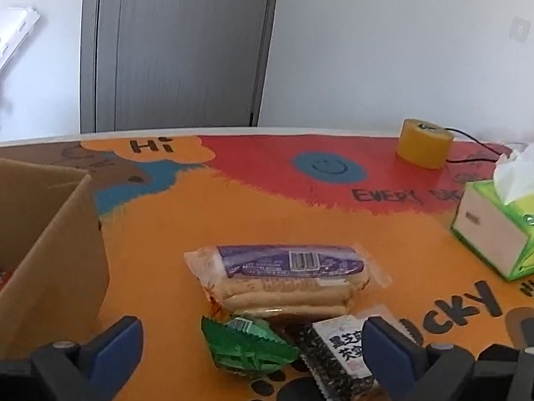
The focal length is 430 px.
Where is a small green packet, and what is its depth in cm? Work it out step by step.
Location: (246, 346)
Endpoints: (208, 346), (296, 346)
Apparent size = 296 - 208 = 88 px
Actual size ≈ 4.7 cm
Distance from the camera = focal length * actual size / apparent size = 430 * 4.7 / 88 = 23.0 cm
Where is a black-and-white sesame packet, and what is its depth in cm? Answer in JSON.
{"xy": [336, 364], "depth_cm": 22.3}
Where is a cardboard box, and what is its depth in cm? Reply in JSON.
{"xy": [50, 261], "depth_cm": 17.0}
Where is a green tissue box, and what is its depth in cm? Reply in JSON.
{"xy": [519, 231], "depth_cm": 34.0}
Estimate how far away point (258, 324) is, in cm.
22.7
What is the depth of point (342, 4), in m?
1.368
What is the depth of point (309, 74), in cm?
162.1
